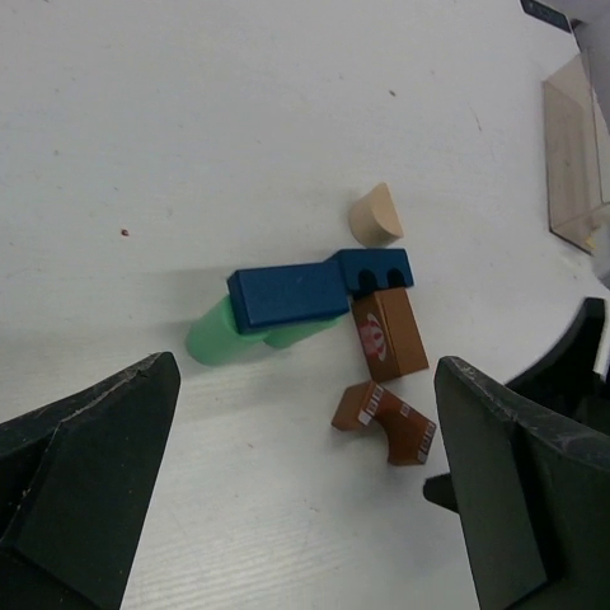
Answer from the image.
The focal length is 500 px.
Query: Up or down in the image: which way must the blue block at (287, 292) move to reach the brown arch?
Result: Down
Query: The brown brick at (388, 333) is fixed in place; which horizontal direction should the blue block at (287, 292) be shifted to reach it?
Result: Right
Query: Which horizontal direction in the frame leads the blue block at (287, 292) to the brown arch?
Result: Right
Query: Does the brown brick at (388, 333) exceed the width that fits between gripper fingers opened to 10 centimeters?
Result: No
